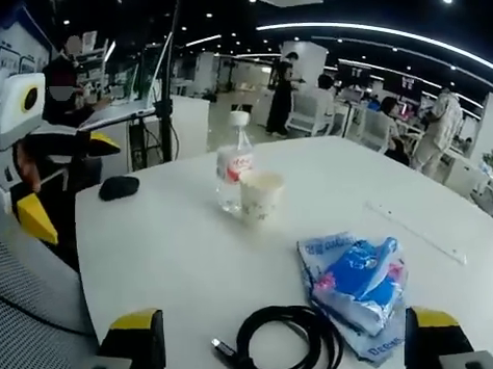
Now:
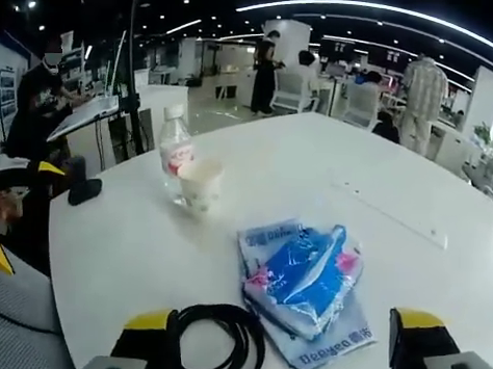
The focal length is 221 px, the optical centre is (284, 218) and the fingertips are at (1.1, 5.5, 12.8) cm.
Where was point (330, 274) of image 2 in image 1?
[386, 280]
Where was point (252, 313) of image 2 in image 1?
[322, 314]
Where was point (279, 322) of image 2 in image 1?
[346, 321]
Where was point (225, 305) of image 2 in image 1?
[299, 306]
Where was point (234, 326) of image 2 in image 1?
[306, 328]
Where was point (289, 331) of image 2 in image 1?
[356, 328]
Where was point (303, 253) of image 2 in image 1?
[362, 260]
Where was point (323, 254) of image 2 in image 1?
[383, 261]
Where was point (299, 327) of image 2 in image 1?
[364, 325]
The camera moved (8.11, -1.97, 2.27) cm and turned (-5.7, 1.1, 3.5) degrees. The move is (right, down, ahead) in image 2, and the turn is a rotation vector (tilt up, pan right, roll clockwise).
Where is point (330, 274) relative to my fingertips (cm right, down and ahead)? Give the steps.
Same point in image 1: (386, 280)
Lens distortion: too large to triangulate
Estimated depth ≈ 25.3 cm
Right of the camera ≈ 5.5 cm
Down from the camera ≈ 6.7 cm
From the fingertips = (right, down, depth) − fingertips = (5.5, 6.7, 25.3) − (1.1, 5.5, 12.8) = (4.4, 1.2, 12.5) cm
Between the fingers? no
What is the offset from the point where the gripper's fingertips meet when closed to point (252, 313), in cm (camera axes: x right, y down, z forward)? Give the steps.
Same point in image 1: (322, 314)
Lens distortion: too large to triangulate
Estimated depth ≈ 23.1 cm
Right of the camera ≈ -3.6 cm
Down from the camera ≈ 10.8 cm
From the fingertips = (right, down, depth) − fingertips = (-3.6, 10.8, 23.1) − (1.1, 5.5, 12.8) = (-4.7, 5.3, 10.3) cm
Between the fingers? no
